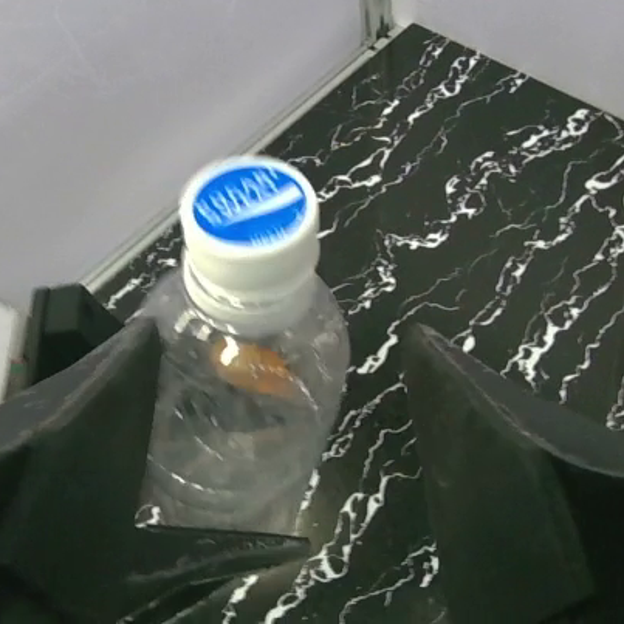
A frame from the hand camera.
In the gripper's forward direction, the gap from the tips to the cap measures 8 mm.
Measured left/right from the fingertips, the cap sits 7 mm to the left.
